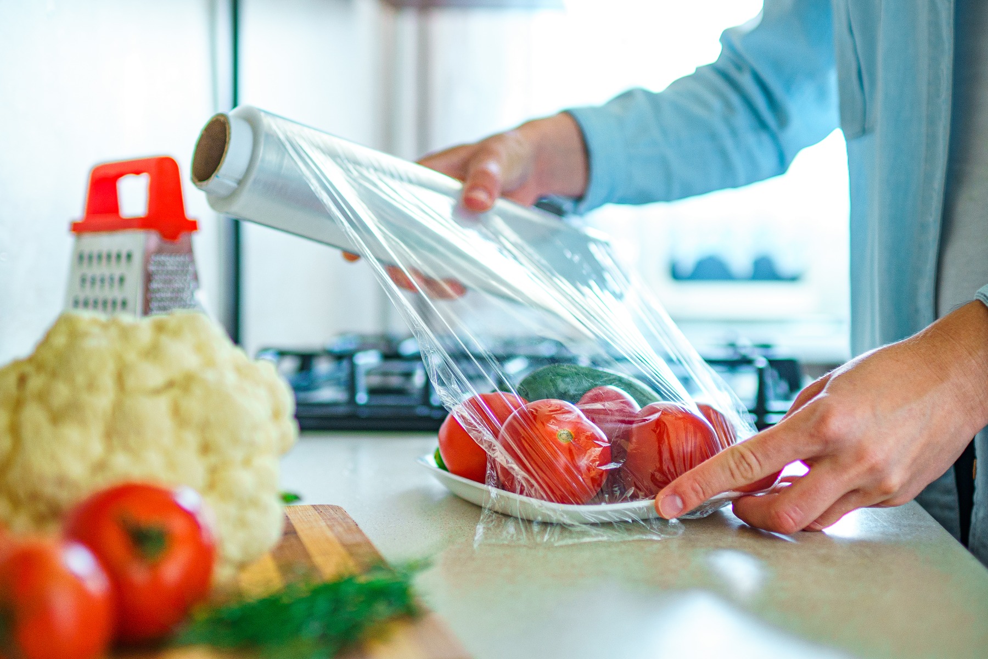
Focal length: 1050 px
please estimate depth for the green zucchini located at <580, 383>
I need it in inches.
approx. 30.5 in
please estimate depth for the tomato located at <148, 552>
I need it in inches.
approx. 19.7 in
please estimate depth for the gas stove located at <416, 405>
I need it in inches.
approx. 44.0 in
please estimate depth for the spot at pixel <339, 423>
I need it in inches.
approx. 42.9 in
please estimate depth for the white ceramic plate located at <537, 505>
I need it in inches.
approx. 27.6 in
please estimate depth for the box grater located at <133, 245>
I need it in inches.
approx. 34.1 in
